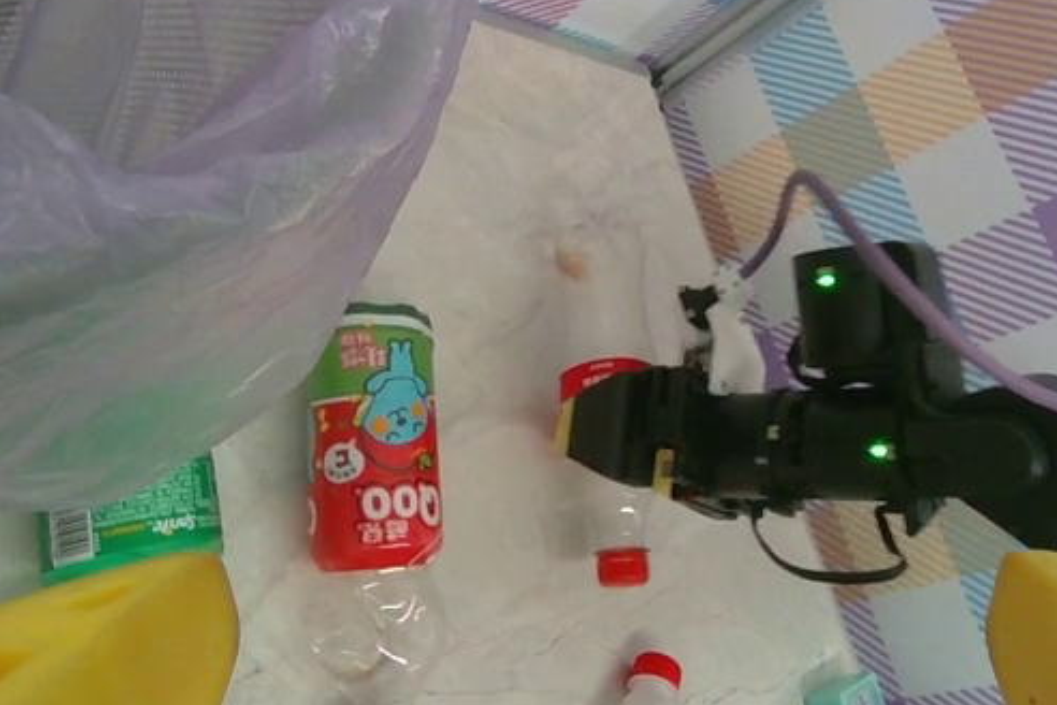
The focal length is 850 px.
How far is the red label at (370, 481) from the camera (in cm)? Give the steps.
True size ≈ 5.6 cm
Edge pixels: (311, 484), (436, 479)
Apparent size = √((436 − 311)² + (484 − 479)²) = 125 px
Depth = focal length × true size / apparent size = 850 × 5.6 / 125 = 38.1 cm
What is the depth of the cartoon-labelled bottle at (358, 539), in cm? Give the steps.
True size ≈ 5.7 cm
Edge pixels: (312, 539), (441, 539)
Apparent size = 441 − 312 = 129 px
Depth = focal length × true size / apparent size = 850 × 5.7 / 129 = 37.6 cm
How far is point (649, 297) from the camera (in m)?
0.688
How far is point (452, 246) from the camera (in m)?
0.553
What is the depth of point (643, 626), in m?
0.534
